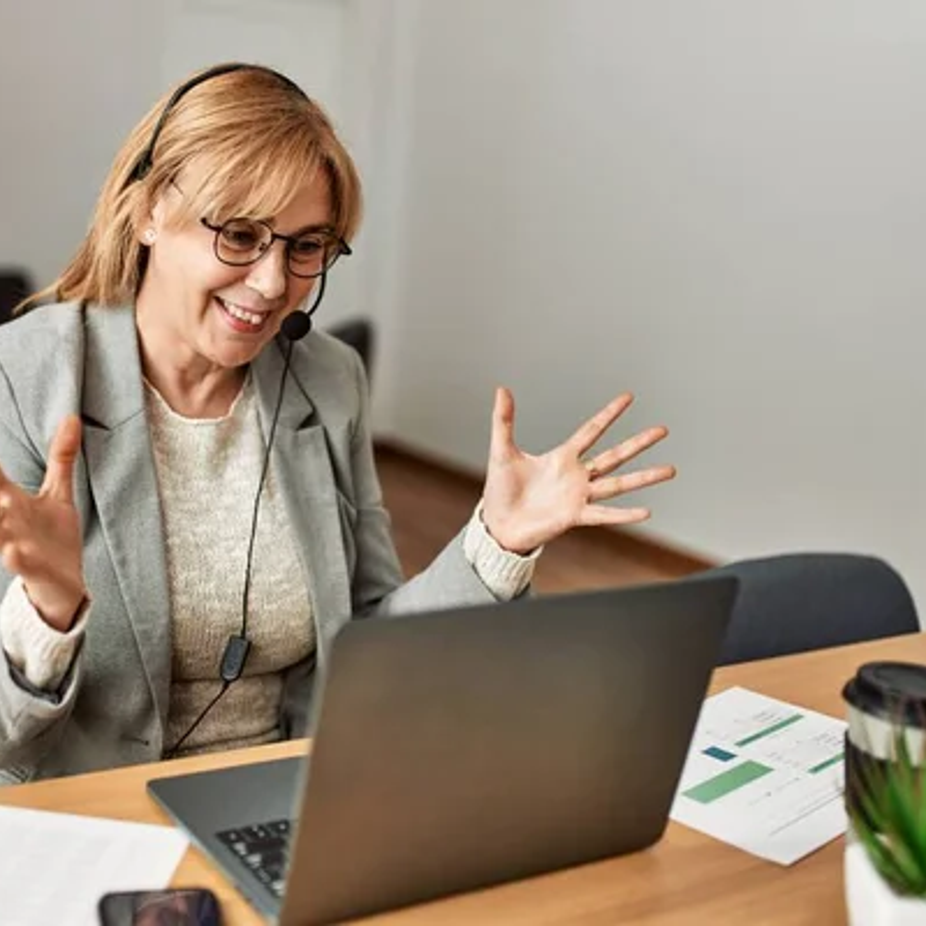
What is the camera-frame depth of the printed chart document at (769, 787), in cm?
128.8
